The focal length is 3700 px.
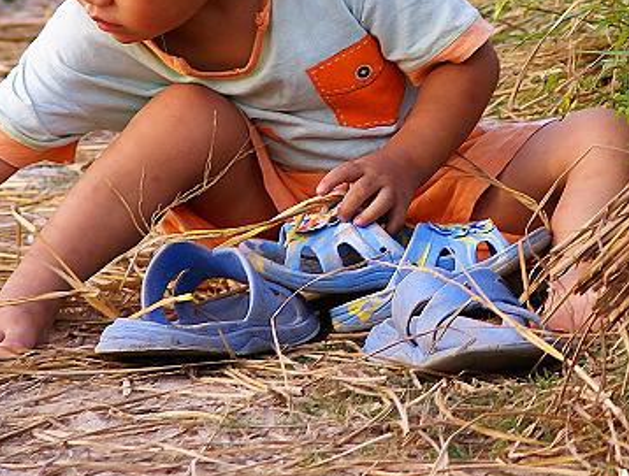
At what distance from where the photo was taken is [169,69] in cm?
590

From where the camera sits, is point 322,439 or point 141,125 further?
point 141,125

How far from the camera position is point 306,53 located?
5.83 m

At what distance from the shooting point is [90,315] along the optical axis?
6.01 meters

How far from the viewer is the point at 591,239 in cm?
527

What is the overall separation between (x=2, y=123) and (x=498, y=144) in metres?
0.81

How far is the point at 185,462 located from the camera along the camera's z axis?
4.84 m

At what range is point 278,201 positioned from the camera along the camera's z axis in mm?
6032

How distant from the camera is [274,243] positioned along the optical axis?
576 cm

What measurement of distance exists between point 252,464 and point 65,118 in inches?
51.7

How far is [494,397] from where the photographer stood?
5041mm

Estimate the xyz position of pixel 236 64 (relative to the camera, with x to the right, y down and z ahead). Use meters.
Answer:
(-0.12, -0.28, 5.89)

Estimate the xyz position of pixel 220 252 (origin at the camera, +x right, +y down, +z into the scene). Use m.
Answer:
(-0.14, 0.02, 5.63)

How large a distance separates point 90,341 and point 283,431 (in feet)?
2.74

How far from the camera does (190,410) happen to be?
17.0ft

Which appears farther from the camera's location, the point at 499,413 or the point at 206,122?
the point at 206,122

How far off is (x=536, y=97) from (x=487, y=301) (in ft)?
5.18

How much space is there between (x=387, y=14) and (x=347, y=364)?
70 centimetres

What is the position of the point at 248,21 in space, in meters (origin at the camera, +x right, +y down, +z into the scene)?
(-0.10, -0.34, 5.84)

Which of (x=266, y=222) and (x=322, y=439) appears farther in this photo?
(x=266, y=222)

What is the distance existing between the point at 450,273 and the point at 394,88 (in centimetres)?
58
